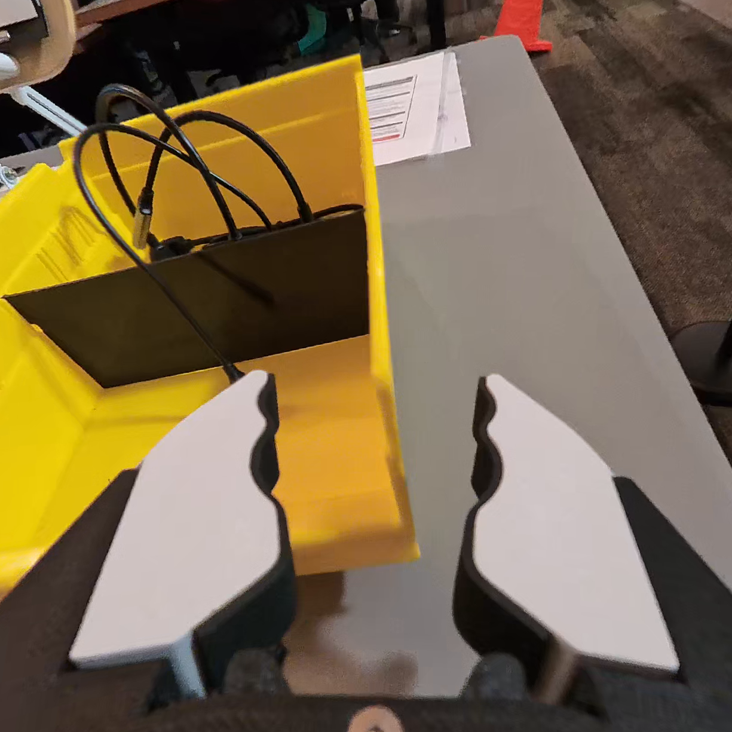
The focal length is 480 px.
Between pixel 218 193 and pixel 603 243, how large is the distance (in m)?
0.23

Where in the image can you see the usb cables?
(177, 141)

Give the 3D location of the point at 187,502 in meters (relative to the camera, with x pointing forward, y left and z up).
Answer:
(0.084, 0.031, -0.024)

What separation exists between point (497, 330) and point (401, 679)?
0.587ft

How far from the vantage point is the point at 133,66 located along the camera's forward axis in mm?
2040

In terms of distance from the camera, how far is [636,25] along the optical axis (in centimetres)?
266.2

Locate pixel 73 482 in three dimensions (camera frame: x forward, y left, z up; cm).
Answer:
(25.7, 15.6, -6.4)

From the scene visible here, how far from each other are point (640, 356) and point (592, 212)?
0.13m

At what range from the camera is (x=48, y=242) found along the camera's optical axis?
302mm

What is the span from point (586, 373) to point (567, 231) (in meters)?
0.12

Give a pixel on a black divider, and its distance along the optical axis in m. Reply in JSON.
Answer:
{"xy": [131, 328], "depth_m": 0.272}

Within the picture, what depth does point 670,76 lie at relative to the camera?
2.13m

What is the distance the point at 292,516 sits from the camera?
15.3cm

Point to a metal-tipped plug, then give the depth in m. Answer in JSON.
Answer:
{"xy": [143, 219], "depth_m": 0.330}

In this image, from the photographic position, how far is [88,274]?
0.33 m

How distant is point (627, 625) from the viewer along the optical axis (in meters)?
0.06

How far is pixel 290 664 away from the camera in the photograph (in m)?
0.17
